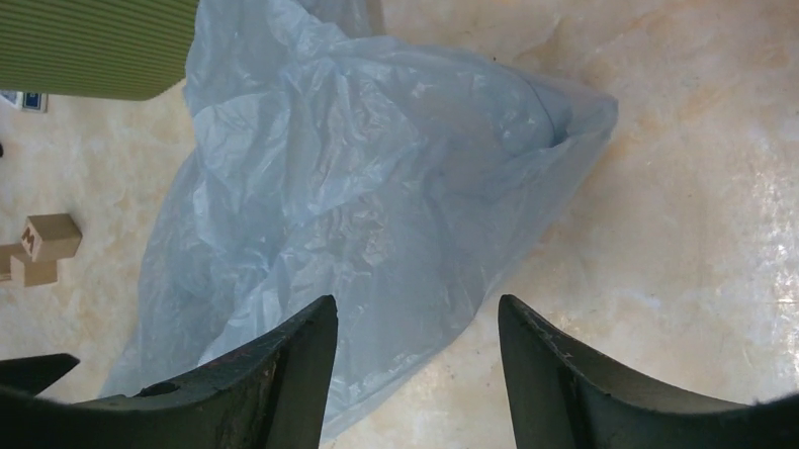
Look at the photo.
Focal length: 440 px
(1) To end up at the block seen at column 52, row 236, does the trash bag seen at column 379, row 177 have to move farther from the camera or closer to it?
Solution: farther
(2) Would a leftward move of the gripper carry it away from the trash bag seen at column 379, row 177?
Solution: No
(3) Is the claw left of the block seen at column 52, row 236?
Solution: No
